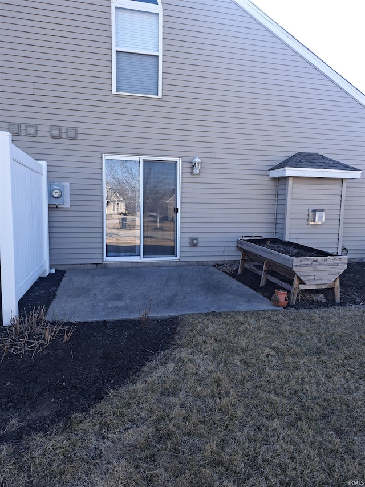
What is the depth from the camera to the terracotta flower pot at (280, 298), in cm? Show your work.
Edge pixels: (280, 289), (280, 307)
Real size across the view ≈ 23.4 cm
Size in the image = 307 - 289 = 18 px
Focal length ≈ 300 px
Distance = focal length * real size / size in the image = 300 * 23.4 / 18 = 390.0 cm
